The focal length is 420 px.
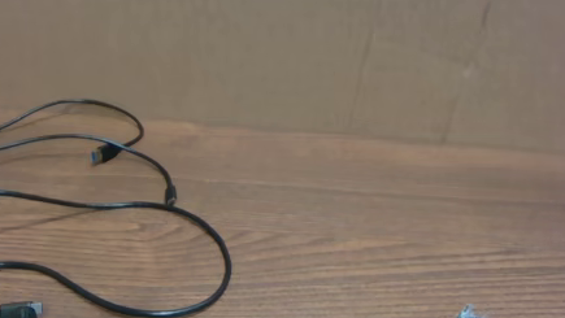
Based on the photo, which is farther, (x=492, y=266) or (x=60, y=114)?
(x=60, y=114)

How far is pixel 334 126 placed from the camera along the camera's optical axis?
24.96 inches

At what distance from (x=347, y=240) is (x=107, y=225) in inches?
8.94

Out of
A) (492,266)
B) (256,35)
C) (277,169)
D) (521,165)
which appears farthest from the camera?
(521,165)

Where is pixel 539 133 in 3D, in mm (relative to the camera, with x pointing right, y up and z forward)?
(383, 38, 659)

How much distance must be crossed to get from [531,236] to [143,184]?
41.4cm

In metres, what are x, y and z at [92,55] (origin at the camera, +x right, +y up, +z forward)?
(-0.259, 0.142, 0.566)

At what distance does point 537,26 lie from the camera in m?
0.592

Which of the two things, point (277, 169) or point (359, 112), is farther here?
point (359, 112)

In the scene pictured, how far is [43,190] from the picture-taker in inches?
16.30

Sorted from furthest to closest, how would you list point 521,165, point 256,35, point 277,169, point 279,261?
point 521,165
point 256,35
point 277,169
point 279,261

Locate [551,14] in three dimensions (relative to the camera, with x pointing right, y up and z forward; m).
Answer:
(0.350, 0.187, 0.586)

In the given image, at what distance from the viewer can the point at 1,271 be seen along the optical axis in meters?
0.310

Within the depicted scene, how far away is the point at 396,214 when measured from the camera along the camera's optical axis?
0.458m

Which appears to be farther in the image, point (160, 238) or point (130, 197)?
point (130, 197)

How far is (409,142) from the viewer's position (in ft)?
2.098

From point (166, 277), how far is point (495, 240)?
0.326 meters

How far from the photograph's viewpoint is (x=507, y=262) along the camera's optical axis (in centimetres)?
40.7

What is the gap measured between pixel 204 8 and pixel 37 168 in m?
0.285

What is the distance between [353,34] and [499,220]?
29.2 cm

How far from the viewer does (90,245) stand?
350 millimetres

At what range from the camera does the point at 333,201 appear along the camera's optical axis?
0.467m
